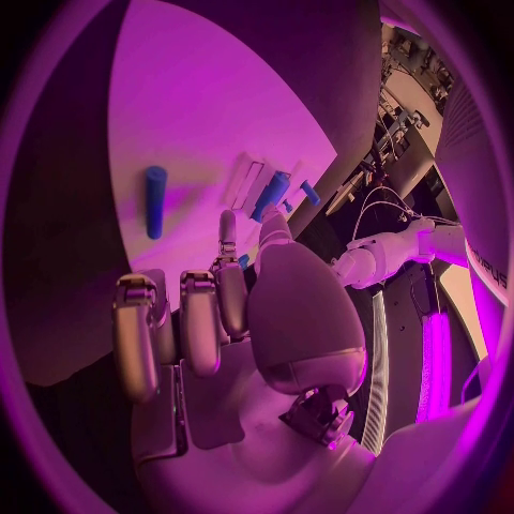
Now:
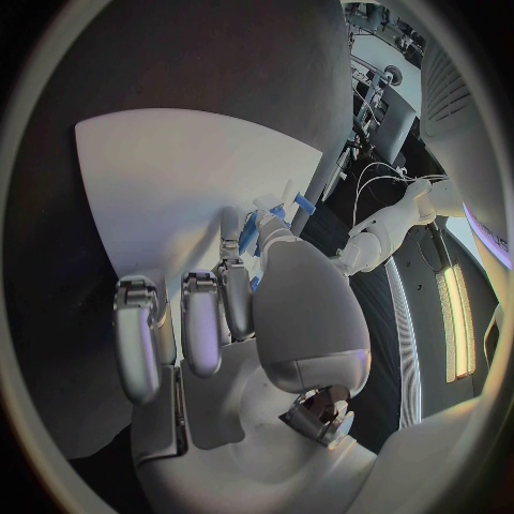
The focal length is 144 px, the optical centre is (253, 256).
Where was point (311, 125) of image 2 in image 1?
[331, 117]
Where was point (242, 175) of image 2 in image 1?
[259, 123]
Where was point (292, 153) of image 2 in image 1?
[309, 134]
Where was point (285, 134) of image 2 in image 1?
[306, 109]
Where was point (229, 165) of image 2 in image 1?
[249, 105]
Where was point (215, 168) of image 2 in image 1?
[236, 100]
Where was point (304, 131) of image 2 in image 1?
[324, 118]
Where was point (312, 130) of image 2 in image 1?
[332, 122]
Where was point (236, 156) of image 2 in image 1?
[257, 100]
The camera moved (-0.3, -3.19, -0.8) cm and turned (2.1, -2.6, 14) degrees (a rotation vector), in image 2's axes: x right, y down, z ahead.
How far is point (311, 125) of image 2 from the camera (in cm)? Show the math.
Match in image 1: (331, 117)
Lens distortion: too large to triangulate
Estimated depth ≈ 16.8 cm
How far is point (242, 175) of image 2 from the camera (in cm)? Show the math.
Match in image 1: (259, 123)
Lens distortion: too large to triangulate
Estimated depth ≈ 11.7 cm
